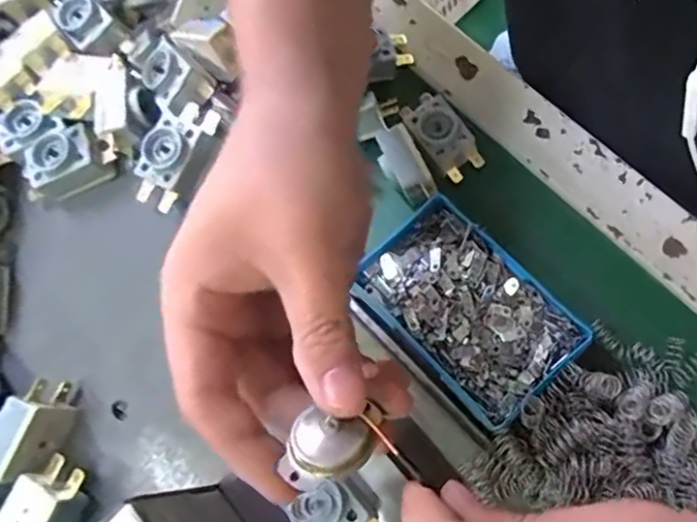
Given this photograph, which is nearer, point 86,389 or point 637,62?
point 637,62

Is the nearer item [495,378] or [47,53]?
[495,378]

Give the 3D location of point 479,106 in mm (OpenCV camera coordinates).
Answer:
(82, -94, 348)

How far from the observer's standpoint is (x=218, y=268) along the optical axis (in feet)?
0.651

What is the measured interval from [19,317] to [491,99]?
0.954 ft

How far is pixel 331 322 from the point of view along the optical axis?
0.188 meters

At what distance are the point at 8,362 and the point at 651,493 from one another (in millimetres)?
335

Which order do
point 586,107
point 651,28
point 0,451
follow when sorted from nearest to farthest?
point 651,28
point 0,451
point 586,107

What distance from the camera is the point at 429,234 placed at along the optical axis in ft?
1.026

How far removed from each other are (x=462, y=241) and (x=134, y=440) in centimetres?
19.7

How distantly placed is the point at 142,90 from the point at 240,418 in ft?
0.736

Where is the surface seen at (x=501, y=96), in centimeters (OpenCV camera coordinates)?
(9.5, -10.0, 34.4)

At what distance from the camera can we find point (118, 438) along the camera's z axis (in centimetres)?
31.8

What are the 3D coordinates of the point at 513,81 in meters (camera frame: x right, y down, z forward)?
(0.101, -0.108, 0.342)

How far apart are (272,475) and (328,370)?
3.8 centimetres

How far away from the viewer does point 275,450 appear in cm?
18.8

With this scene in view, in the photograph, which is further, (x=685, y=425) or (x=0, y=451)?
(x=0, y=451)

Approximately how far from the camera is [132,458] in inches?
12.33

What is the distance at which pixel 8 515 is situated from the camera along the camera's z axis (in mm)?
295

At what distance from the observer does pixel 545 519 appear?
163 millimetres

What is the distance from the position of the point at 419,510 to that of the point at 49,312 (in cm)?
26.0

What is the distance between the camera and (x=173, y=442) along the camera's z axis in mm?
306

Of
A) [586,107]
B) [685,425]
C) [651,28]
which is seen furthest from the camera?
[586,107]
